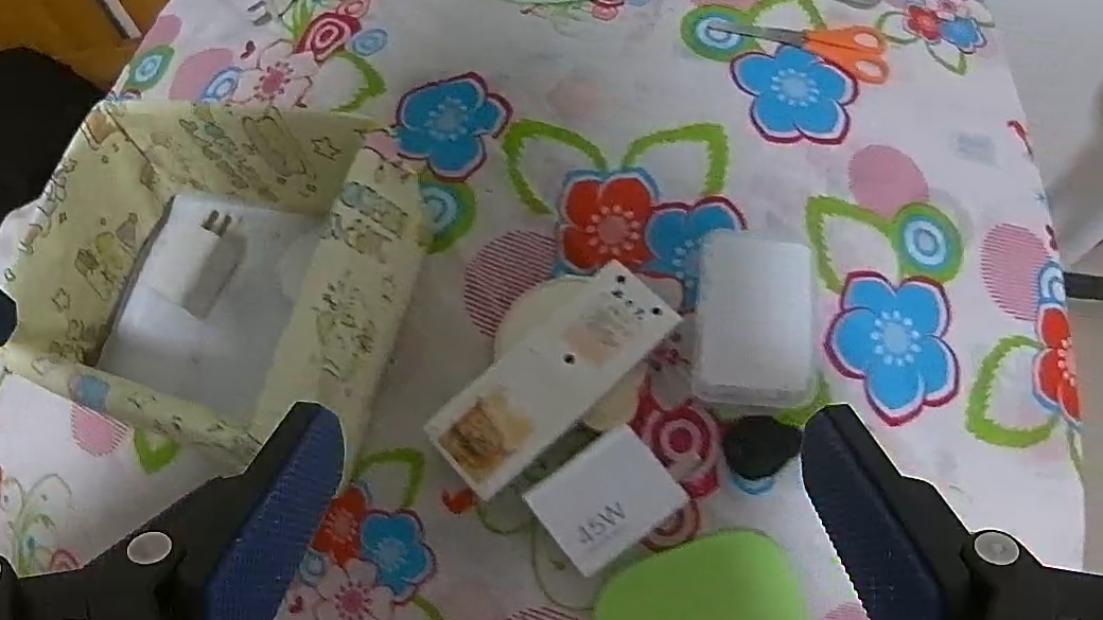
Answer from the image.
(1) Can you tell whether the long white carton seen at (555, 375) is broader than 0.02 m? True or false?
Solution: True.
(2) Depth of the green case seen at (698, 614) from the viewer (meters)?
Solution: Approximately 0.249 m.
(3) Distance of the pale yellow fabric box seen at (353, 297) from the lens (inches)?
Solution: 10.4 in from the camera.
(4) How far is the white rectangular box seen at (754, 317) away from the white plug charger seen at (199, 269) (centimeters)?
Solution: My estimate is 29.1 cm.
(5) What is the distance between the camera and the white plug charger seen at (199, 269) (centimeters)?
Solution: I'd estimate 31.9 cm.
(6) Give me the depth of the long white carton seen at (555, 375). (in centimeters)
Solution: Around 28.4 cm.
